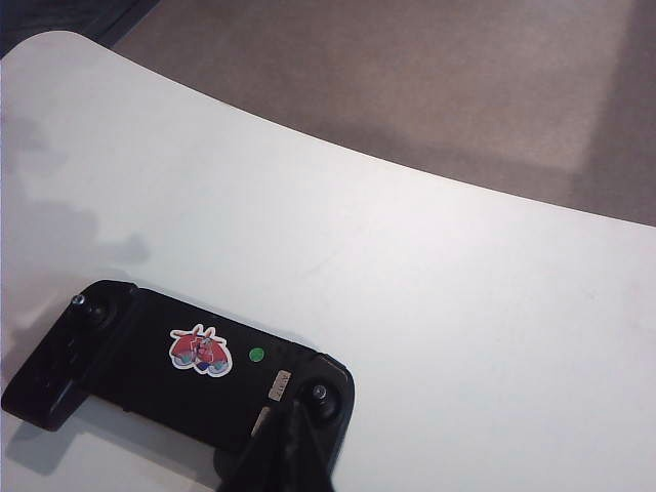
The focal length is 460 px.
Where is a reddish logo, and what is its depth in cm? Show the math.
Location: (197, 349)
Edges: (169, 350), (229, 350)
Span in pixels = 229 - 169 = 60 px
Physical span ≈ 4.1 cm
Distance = focal length * physical span / span in pixels = 460 * 4.1 / 60 = 31.4 cm
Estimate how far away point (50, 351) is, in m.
0.323
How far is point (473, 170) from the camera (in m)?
1.338
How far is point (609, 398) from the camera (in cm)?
32.4
